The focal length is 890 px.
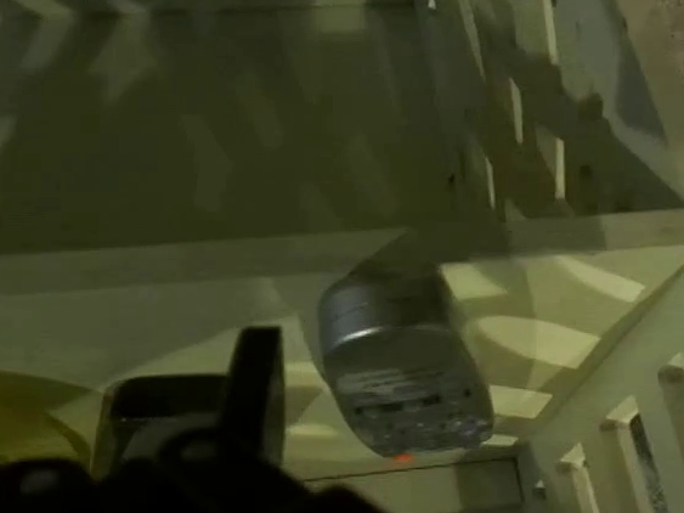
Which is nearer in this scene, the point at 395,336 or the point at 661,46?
the point at 395,336

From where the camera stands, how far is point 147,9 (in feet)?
1.88

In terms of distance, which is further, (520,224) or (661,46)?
(661,46)

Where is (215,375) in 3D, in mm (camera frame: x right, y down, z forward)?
(-40, 38, 286)

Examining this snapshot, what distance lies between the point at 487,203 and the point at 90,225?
0.22 m

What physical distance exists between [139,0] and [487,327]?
0.38 metres

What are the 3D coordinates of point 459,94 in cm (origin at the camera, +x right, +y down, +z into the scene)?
(6.7, -9.2, 50.4)

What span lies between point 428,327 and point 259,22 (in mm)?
408

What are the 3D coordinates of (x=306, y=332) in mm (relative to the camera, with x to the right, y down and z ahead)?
(-10, 22, 263)

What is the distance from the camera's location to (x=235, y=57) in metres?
0.56

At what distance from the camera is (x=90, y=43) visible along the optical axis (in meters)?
0.56

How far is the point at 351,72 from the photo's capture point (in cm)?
56.7

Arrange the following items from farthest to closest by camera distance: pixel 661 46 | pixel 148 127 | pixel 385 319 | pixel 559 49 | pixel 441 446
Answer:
pixel 148 127, pixel 559 49, pixel 441 446, pixel 661 46, pixel 385 319

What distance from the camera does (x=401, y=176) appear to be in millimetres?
531

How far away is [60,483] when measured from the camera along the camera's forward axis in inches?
4.22

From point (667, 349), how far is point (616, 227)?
0.05m

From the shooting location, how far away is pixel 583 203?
331mm

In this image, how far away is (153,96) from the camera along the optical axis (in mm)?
545

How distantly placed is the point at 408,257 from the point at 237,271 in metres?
0.04

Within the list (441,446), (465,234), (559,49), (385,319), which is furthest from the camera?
(559,49)

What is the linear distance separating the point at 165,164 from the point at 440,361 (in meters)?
0.33

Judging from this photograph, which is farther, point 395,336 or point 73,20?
point 73,20

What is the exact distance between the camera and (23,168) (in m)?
0.51
